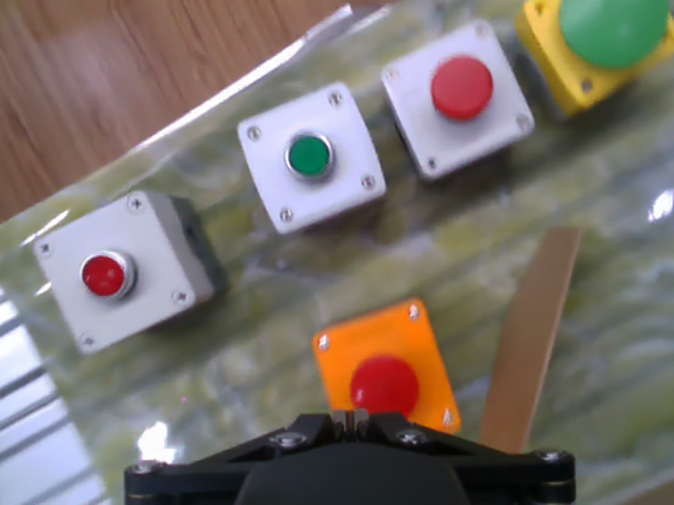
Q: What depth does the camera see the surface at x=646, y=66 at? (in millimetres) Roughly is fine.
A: Approximately 363 millimeters.
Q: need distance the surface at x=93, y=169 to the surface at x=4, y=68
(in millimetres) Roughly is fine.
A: Approximately 288 millimeters.
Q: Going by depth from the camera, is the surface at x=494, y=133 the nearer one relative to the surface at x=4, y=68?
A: yes
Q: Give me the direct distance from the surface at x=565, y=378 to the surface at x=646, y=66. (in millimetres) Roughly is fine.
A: ~209 millimeters
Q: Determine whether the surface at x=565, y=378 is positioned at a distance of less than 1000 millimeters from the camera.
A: yes
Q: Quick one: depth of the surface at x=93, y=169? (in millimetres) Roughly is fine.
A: Around 1362 millimeters.
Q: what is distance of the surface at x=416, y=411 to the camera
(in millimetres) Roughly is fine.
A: Depth: 379 millimeters.
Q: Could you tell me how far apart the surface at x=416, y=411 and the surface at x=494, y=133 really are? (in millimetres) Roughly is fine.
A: Approximately 171 millimeters.
